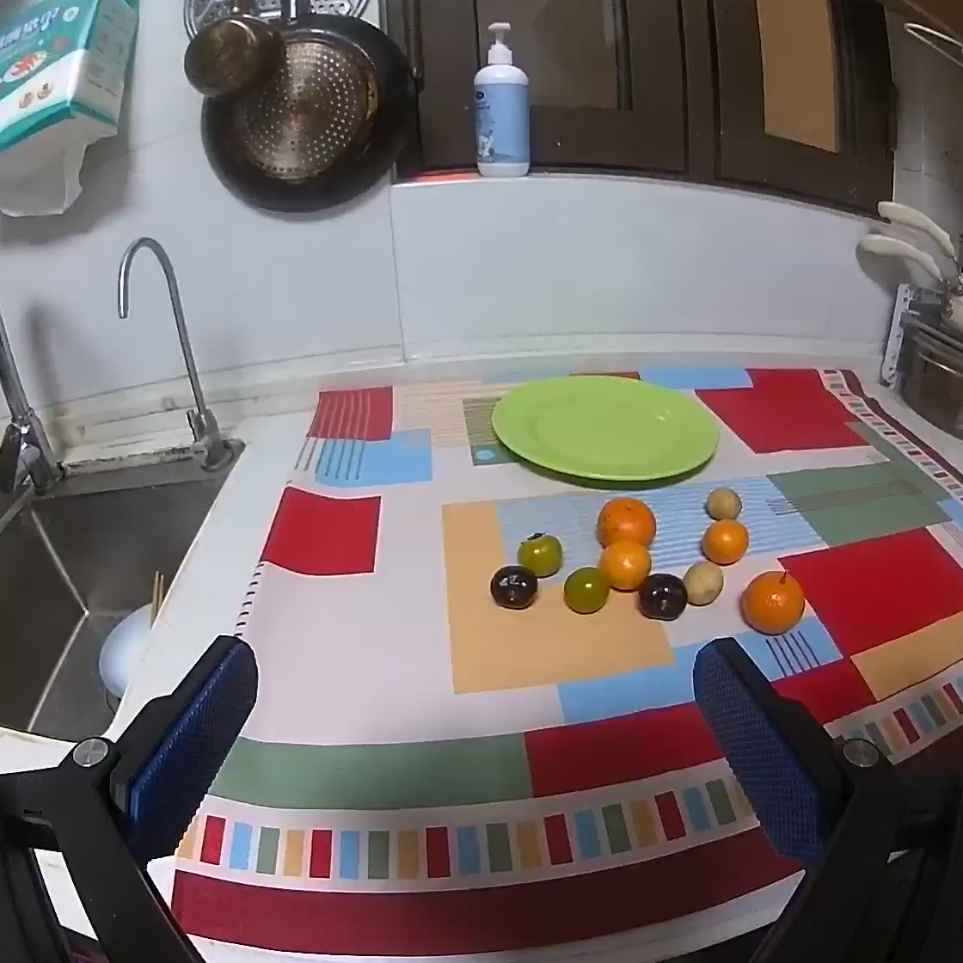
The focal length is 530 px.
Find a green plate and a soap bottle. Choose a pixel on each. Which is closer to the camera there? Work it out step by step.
Green plate: at (608, 429), depth ~ 51.3 cm
Soap bottle: at (503, 87), depth ~ 43.8 cm
Depths: 43.8 < 51.3
Closer: soap bottle
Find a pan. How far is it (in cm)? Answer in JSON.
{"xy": [302, 142], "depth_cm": 41.6}
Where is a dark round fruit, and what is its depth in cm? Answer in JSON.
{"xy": [512, 584], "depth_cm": 31.6}
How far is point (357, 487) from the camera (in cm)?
45.1
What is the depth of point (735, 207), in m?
0.518
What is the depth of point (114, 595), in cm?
58.7
